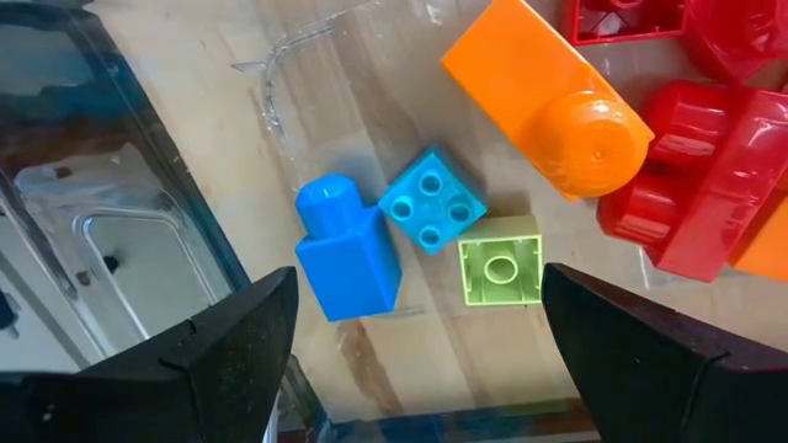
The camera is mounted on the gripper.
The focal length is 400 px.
Prompt: Turn the photo upside down with a half-turn. Is the blue brick at (345, 251) then to the left or right of the light green brick at (501, 267)?
Response: Right

Prompt: To place a cup beside the blue brick at (345, 251) on the side away from the orange brick at (549, 100), should it go left or right of the blue brick at (345, 251) in the image?
Response: Left

Prompt: Reading across the image the way English is read, which one comes earlier, the small teal brick at (430, 202) or the orange brick at (549, 100)?
Response: The small teal brick

